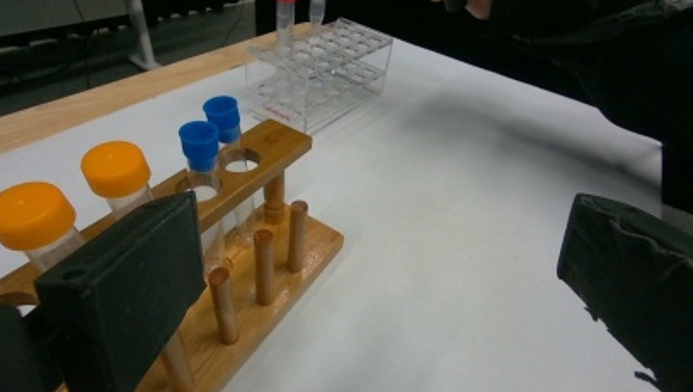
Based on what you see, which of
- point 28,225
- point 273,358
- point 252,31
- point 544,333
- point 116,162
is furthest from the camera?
point 252,31

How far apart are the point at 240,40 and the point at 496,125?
2.027 meters

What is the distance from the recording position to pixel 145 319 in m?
0.067

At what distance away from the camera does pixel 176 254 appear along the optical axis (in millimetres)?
75

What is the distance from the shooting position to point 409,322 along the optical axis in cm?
24.0

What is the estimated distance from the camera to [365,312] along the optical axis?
24.1 cm

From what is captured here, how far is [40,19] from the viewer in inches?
53.61

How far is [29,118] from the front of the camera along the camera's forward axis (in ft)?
1.254

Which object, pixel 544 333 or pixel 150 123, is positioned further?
pixel 150 123

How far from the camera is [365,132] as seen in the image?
404 millimetres

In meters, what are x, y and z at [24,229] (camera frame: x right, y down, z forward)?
(-0.096, 0.010, 0.109)

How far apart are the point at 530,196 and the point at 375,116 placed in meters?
0.186

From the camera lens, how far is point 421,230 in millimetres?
302

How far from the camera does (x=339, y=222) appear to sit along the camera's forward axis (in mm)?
299

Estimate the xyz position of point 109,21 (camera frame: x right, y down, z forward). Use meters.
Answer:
(-1.258, -0.928, 1.940)

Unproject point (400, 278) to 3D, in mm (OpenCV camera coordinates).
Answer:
(39, 59, 265)

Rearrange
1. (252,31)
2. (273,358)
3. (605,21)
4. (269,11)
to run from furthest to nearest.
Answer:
(252,31)
(269,11)
(605,21)
(273,358)

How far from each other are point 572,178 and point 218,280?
0.370 m

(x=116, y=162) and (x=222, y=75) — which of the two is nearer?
(x=116, y=162)

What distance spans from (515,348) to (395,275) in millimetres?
88

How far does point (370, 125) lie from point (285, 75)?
0.349 feet

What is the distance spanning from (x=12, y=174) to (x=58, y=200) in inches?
9.79

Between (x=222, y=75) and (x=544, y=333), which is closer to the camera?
(x=544, y=333)
